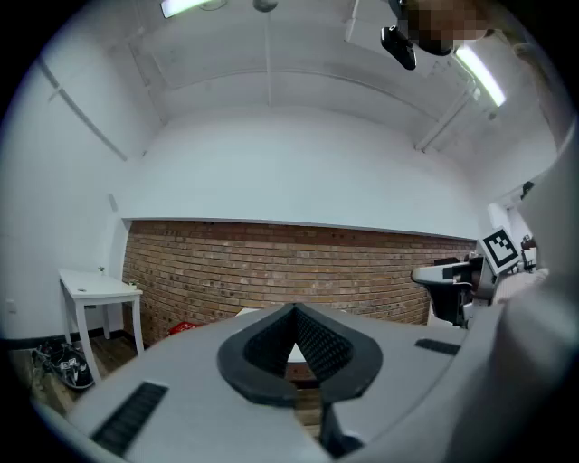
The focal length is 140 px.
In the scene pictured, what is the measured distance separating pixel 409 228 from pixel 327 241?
2.698 ft

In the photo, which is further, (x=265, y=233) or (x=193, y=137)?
(x=193, y=137)

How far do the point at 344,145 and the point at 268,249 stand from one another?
128.6 cm

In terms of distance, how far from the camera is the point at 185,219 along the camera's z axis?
3.303 ft

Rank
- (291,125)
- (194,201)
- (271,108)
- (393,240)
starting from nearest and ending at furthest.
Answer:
(194,201), (393,240), (291,125), (271,108)

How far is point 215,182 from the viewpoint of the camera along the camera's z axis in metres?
1.07

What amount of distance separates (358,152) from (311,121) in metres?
0.66

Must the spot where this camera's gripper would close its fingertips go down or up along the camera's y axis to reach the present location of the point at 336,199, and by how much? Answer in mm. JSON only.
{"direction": "up", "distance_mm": 328}

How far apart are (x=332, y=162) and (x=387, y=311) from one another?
1.47m

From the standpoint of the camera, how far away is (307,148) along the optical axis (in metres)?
1.20

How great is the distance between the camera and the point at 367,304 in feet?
3.26

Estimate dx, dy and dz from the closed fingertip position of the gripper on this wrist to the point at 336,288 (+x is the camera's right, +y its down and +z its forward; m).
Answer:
(0.356, 0.399, 0.912)

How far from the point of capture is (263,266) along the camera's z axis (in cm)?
104.8

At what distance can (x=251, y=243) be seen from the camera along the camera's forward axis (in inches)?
43.01

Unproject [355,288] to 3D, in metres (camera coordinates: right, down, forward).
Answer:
(0.543, 0.461, 1.029)

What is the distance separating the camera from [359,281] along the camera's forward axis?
1.04 m

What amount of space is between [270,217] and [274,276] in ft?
1.50

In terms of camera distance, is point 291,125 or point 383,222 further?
point 291,125

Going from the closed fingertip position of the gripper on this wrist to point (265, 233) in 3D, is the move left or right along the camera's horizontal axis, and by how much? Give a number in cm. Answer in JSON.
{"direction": "left", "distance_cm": 21.7}

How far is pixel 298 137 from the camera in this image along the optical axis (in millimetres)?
1238

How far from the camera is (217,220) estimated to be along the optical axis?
101.4cm

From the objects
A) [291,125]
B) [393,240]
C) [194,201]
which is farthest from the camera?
[291,125]

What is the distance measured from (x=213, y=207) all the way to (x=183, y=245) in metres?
0.48

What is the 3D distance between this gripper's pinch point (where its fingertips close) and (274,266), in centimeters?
97.5

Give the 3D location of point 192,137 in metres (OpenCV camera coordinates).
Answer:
(-1.180, -1.141, 1.228)

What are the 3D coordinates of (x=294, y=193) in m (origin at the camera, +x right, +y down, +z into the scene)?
(0.030, -0.319, 1.068)
